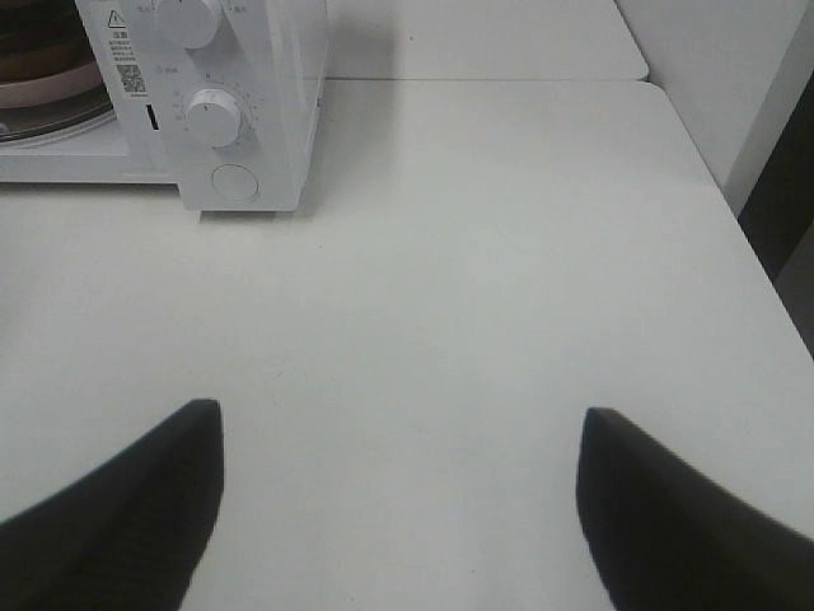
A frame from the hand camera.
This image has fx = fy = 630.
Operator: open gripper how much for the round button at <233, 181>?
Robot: 1.3 inches
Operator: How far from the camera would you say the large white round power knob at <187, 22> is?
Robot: 15.4 inches
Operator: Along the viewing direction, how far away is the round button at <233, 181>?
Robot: 19.5 inches
